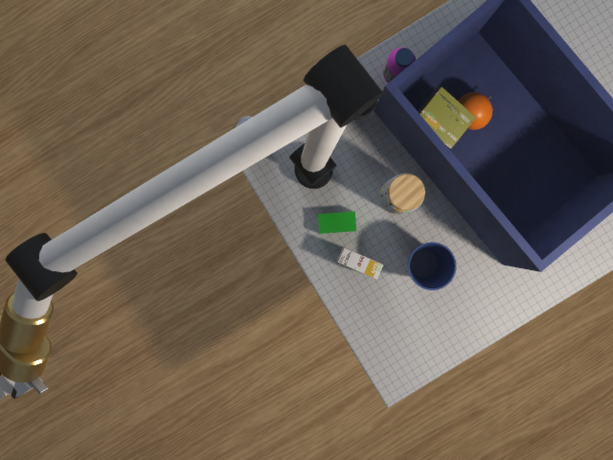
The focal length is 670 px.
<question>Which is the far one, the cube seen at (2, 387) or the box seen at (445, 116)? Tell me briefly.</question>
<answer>That's the box.</answer>
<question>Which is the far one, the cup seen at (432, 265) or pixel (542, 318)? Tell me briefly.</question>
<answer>That's pixel (542, 318).</answer>
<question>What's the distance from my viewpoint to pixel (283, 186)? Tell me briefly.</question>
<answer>Close to 1.27 m.</answer>
